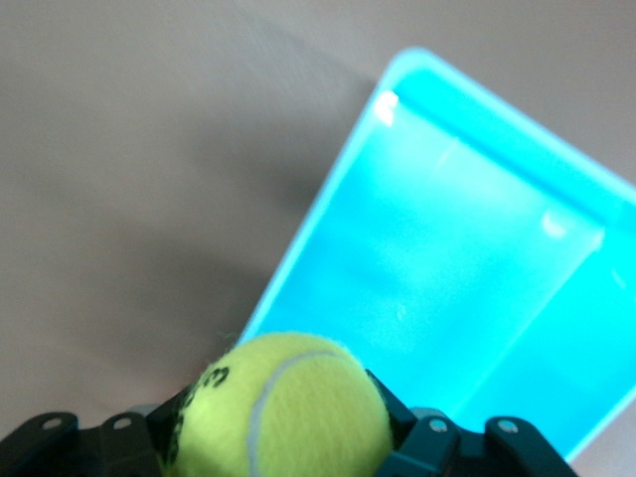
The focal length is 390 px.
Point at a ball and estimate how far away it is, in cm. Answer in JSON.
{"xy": [288, 413], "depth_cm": 9.7}
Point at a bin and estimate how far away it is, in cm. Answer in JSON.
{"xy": [468, 248], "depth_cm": 31.7}
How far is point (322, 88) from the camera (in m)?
0.278
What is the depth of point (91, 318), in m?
0.336
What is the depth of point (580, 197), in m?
0.272
